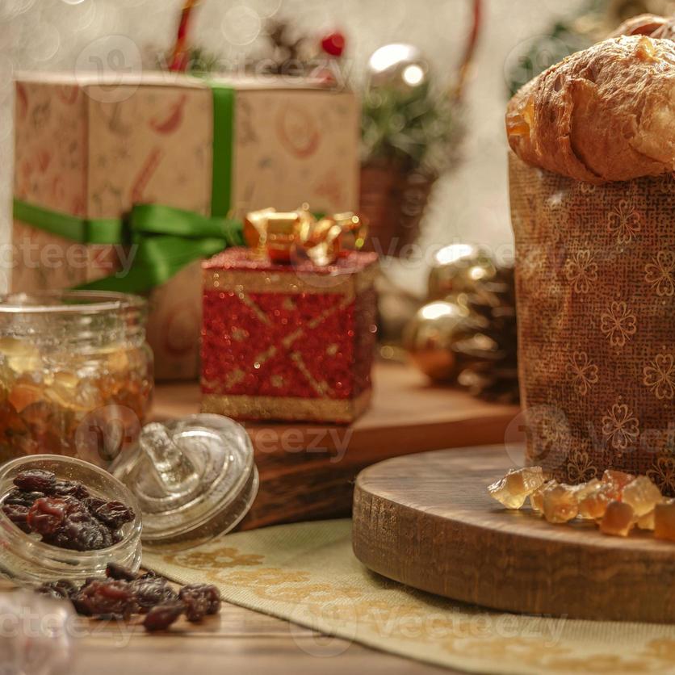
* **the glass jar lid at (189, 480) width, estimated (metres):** 0.052
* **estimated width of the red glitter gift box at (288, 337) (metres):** 0.059
